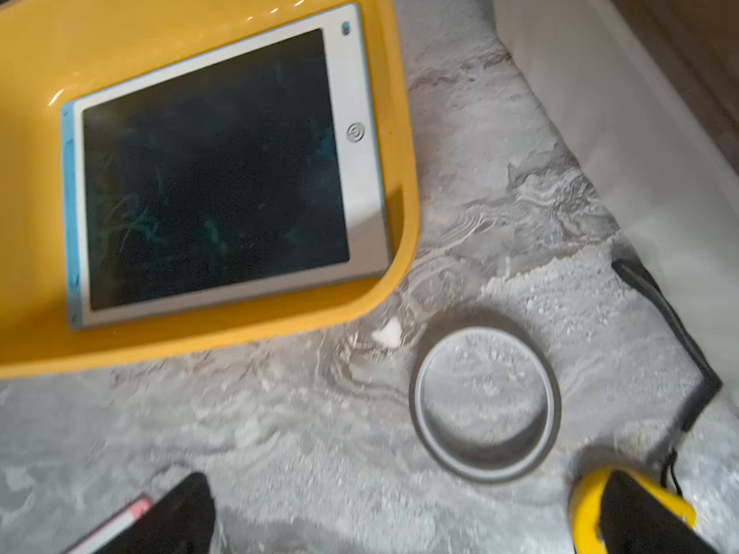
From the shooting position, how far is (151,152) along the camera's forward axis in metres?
0.333

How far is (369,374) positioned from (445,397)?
5.4cm

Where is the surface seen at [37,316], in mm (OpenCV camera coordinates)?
(-260, 29, 343)

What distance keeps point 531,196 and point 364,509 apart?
0.226 m

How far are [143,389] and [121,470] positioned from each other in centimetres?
6.1

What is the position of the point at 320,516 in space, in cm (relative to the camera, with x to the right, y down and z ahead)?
(-3.3, 15.4, 28.0)

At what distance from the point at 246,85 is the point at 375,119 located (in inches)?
4.23

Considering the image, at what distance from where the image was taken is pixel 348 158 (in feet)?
0.912

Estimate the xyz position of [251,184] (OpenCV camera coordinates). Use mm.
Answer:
(-84, -63, 300)

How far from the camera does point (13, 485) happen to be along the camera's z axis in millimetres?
369

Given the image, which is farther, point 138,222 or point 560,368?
point 138,222

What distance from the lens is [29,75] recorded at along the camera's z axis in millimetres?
349

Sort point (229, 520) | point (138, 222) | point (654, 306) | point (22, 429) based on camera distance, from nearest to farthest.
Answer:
point (654, 306), point (229, 520), point (138, 222), point (22, 429)

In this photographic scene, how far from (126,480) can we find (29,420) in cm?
11.1

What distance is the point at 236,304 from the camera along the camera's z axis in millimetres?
290

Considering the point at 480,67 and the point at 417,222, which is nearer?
the point at 417,222

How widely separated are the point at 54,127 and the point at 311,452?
33.9 cm

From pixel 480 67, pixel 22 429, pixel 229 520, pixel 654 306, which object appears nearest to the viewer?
pixel 654 306

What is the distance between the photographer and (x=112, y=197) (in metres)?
0.343

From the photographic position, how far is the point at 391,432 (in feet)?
0.879

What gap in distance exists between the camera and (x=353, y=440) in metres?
0.276

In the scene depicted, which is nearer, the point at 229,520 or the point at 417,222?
the point at 417,222

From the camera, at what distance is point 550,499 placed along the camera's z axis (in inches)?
9.13
